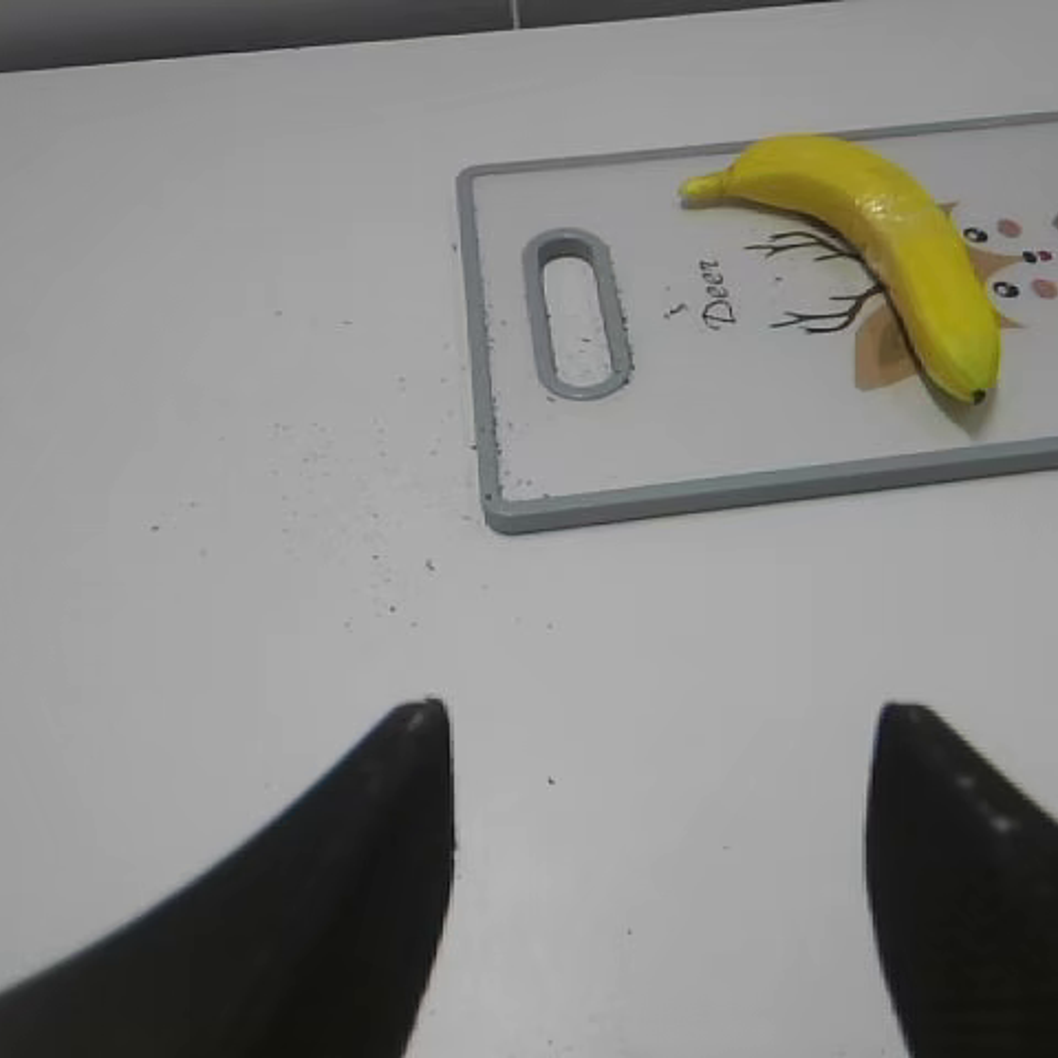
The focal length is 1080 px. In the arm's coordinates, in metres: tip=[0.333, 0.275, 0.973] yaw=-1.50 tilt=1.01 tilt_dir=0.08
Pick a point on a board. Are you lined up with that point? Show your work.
Board: at (655, 419)
Going straight down, the gripper lands: below the picture
Error right in the picture ≈ -0.001 m
Error up in the picture ≈ 0.242 m
Picture right, in the arm's axes = (cos(yaw), sin(yaw)) = (cos(-1.50), sin(-1.50)) = (0.071, -0.997)
Picture up, in the arm's axes = (-sin(yaw), cos(yaw)) = (0.997, 0.071)
Move = error right * picture right + error up * picture up = -0.001 * (0.071, -0.997) + 0.242 * (0.997, 0.071) = (0.241, 0.018) m
New position = tip + move = (0.333, 0.275) + (0.241, 0.018) = (0.574, 0.293) m
Length of the move = sqrt(0.241^2 + 0.018^2) = 0.242 m
Lined up (within 0.02 m)? 0.242 >= 0.02, so no
